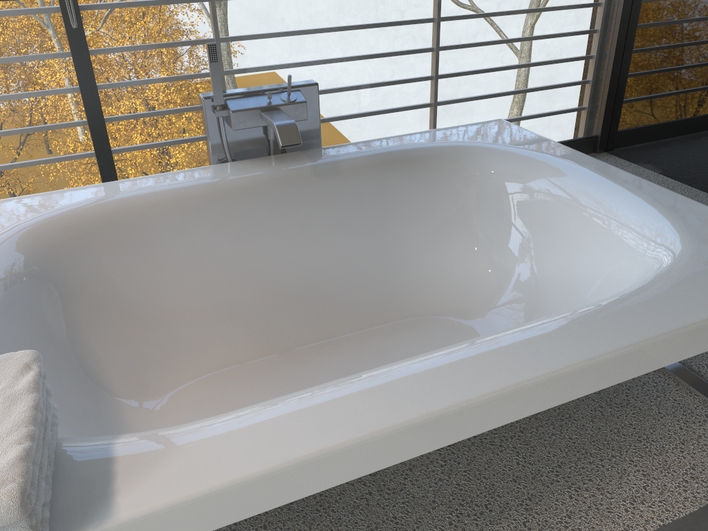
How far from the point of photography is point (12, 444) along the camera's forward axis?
0.77 m

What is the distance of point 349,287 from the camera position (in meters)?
2.04

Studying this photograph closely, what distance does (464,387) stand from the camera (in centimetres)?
103

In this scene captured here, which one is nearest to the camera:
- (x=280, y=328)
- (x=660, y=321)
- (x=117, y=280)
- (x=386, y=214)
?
(x=660, y=321)

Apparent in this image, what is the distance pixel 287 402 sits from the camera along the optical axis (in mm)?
1017

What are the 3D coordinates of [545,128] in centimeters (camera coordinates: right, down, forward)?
(156, -106, 500)

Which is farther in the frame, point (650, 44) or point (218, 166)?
point (650, 44)

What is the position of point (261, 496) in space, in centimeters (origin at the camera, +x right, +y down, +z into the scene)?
(-14, 35, 91)

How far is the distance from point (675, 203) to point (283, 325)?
3.90 ft

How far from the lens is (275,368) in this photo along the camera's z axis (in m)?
1.84

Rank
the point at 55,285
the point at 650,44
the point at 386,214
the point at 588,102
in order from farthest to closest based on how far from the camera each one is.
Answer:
the point at 588,102, the point at 650,44, the point at 386,214, the point at 55,285

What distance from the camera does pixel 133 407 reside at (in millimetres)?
1663

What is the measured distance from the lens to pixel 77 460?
913mm

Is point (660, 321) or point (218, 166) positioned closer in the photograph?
point (660, 321)

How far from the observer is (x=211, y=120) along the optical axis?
6.59 feet

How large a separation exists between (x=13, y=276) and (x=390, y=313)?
43.9 inches

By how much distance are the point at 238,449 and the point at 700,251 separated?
1.14 m

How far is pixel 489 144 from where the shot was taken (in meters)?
2.14

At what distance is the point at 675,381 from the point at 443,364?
1057mm

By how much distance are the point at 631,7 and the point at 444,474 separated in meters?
2.71

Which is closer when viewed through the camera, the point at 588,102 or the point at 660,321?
the point at 660,321

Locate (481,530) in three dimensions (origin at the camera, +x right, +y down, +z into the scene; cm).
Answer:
(28, 60, 137)

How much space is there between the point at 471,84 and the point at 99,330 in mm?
3590
